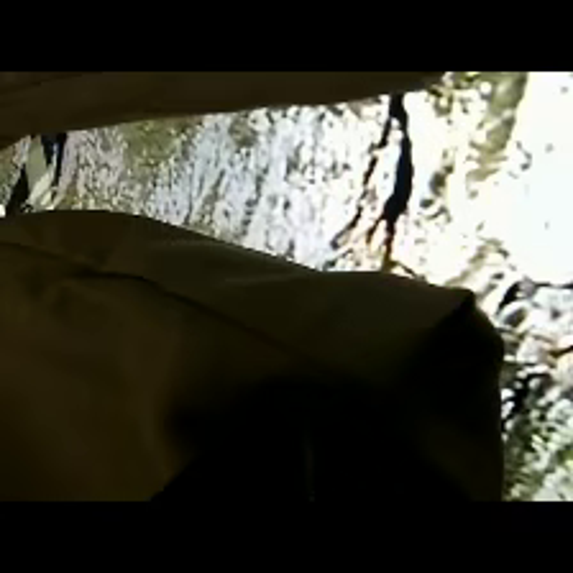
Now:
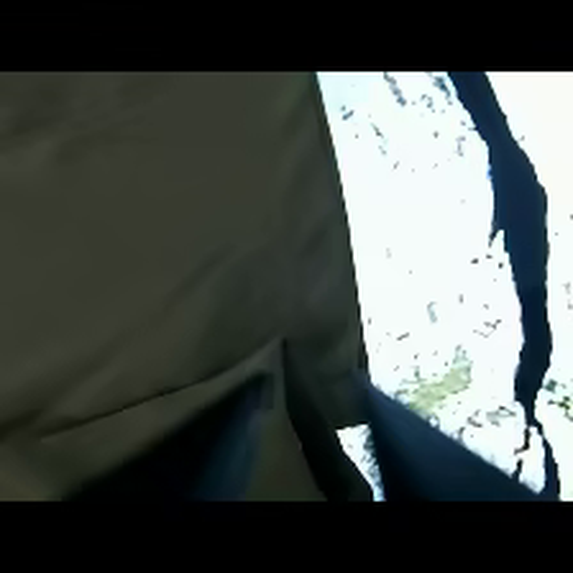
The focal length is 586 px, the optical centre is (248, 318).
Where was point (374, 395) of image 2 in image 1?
on the gripper
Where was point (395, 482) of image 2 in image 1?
on the gripper
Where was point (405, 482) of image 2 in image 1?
on the gripper
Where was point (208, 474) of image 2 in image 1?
on the gripper
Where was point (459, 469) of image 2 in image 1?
on the gripper
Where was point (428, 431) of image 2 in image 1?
on the gripper
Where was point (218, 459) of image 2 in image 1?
on the gripper
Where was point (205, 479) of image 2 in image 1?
on the gripper
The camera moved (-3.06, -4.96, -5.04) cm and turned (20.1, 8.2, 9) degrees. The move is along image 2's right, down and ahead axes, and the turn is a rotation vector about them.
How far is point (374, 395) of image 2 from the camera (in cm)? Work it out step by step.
Match in image 1: it moves with the camera, so can't triangulate
Estimated depth ≈ 14.9 cm
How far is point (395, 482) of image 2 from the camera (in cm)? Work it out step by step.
Match in image 1: it moves with the camera, so can't triangulate
Estimated depth ≈ 12.3 cm
